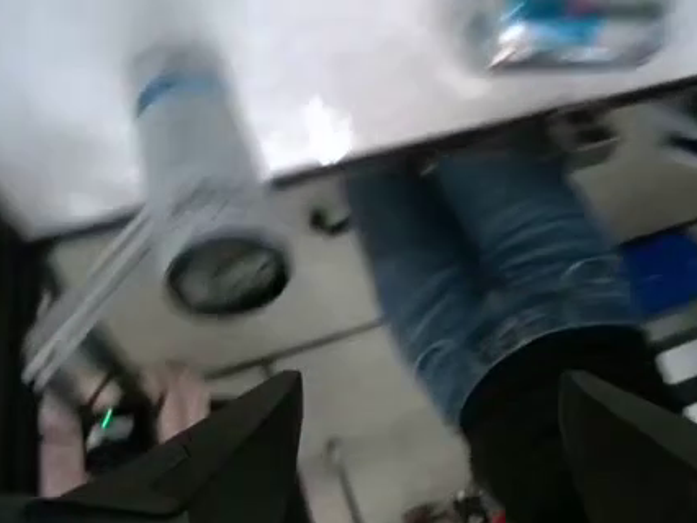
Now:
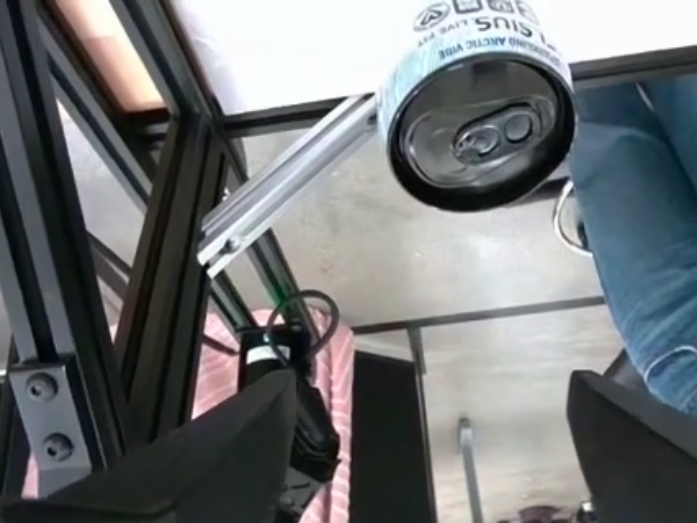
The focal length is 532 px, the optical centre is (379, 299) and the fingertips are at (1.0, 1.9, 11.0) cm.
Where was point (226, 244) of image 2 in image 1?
[48, 357]
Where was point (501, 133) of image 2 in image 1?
[242, 270]
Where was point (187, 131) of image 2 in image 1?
out of view
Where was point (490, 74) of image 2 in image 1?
[221, 243]
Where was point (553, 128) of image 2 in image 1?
[275, 263]
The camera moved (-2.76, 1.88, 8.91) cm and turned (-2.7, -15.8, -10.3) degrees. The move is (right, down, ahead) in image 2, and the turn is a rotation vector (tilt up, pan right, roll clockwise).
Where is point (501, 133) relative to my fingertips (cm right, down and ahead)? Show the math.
Same point in image 1: (242, 270)
Lens distortion: small
Without the rotation = (242, 270) rotated by (2.7, 15.8, 10.3) degrees = (400, 236)
Disparity in y = 236 - 133 = 103 px
Pixels from centre = 236 - 299 = -63 px
Depth = (focal length × move down - pixels from centre × move ahead) / disparity = (532 × 1.88 - (-63) × 8.91) / 103 = (1000.16 - (-561.33)) / 103 = 1561.49 / 103 = 15.2 cm
Right of the camera = (x - centre x) × depth / focal length = (501 - 379) × 15.2 / 532 = 3.5 cm
Down from the camera = (y - centre y) × depth / focal length = (133 - 299) × 15.2 / 532 = -4.7 cm
Offset = (right, down, depth) - fingertips = (3.5, -4.7, 15.2) - (1.0, 1.9, 11.0) = (2.5, -6.6, 4.2) cm
If I closed now, would that point be between the fingertips? no
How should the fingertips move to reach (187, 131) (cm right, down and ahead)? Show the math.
Same point in image 1: out of view, so can't triangulate
Estimated depth ≈ 30.5 cm
Right of the camera = (x - centre x) × depth / focal length = (187 - 379) × 30.5 / 532 = -11.0 cm
Down from the camera = (y - centre y) × depth / focal length = (131 - 299) × 30.5 / 532 = -9.6 cm
Offset = (right, down, depth) - fingertips = (-11.0, -9.6, 30.5) - (1.0, 1.9, 11.0) = (-12.0, -11.5, 19.5) cm
If I closed now, would that point be between the fingertips? no
